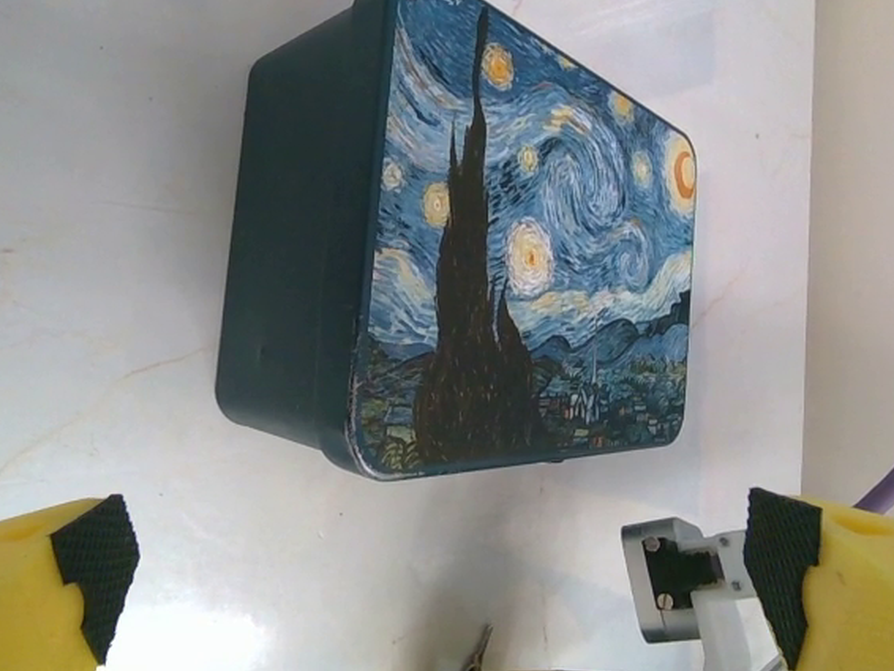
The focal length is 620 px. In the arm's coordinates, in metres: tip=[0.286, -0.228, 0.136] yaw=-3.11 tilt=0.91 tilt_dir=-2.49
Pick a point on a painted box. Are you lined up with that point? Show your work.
Painted box: pixel (458, 291)
Spot straight below the gripper: (136, 432)
Offset right in the image ≈ 0.054 m
Offset up in the image ≈ 0.039 m
Image right, in the arm's axes = (cos(yaw), sin(yaw)) = (cos(-3.11), sin(-3.11)) = (-1.000, -0.032)
Image up, in the arm's axes = (-sin(yaw), cos(yaw)) = (0.032, -1.000)
Move = offset right × image right + offset up × image up = 0.054 × (-1.000, -0.032) + 0.039 × (0.032, -1.000) = (-0.053, -0.041) m
Target = tip + move = (0.286, -0.228) + (-0.053, -0.041) = (0.233, -0.269) m
Length of the move = √((-0.053)² + (-0.041)²) = 0.067 m
Lined up (within 0.02 m)? 0.067 ≥ 0.02, so no
